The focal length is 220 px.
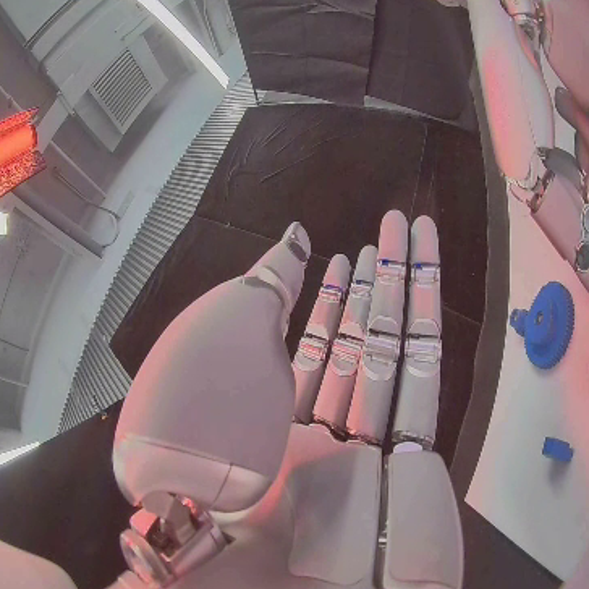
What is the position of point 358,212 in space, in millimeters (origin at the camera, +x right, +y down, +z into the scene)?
(257, -257, 833)

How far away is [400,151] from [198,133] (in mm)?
1373

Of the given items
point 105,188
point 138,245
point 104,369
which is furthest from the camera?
point 105,188

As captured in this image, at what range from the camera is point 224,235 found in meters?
0.968

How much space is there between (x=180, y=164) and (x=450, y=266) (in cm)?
162.4

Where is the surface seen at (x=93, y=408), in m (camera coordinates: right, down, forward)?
(-1.118, 0.531, 0.831)

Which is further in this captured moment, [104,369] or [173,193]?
[173,193]

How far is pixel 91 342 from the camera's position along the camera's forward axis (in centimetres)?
98.6

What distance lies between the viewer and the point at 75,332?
1.047m

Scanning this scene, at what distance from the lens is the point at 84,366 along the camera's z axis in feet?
3.073

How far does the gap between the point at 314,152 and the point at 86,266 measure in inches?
70.76

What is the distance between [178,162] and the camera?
4.291 ft

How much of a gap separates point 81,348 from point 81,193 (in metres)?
1.173

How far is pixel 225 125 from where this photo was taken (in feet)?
4.251

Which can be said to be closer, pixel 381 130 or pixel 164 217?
pixel 381 130

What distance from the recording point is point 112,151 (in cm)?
137.6

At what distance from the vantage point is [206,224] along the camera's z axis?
3.349ft
